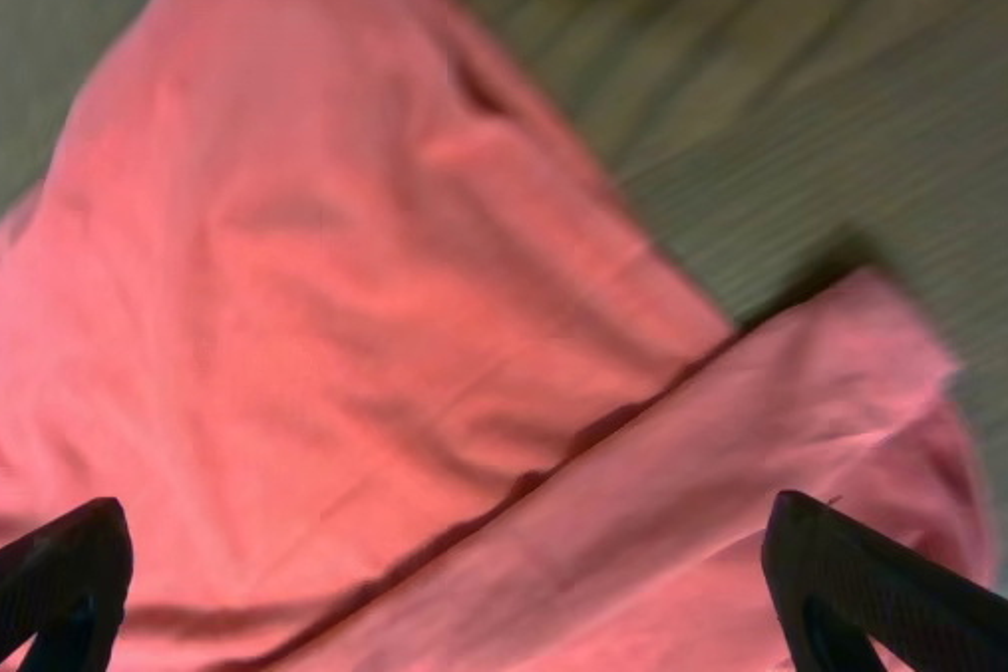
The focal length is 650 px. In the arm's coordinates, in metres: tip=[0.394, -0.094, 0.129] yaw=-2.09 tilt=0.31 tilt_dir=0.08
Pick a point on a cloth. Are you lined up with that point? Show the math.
Cloth: at (321, 311)
Spot straight below the gripper: (514, 344)
Error right in the image ~ -0.072 m
Error up in the image ~ 0.009 m
Image right, in the arm's axes = (cos(yaw), sin(yaw)) = (cos(-2.09), sin(-2.09)) = (-0.496, -0.868)
Image up, in the arm's axes = (-sin(yaw), cos(yaw)) = (0.868, -0.496)
Move = error right * image right + error up * image up = -0.072 * (-0.496, -0.868) + 0.009 * (0.868, -0.496) = (0.044, 0.058) m
Goal = tip + move = (0.394, -0.094) + (0.044, 0.058) = (0.438, -0.036) m
Length of the move = sqrt(0.044**2 + 0.058**2) = 0.073 m
Lined up (within 0.02 m)? 0.073 >= 0.02, so no
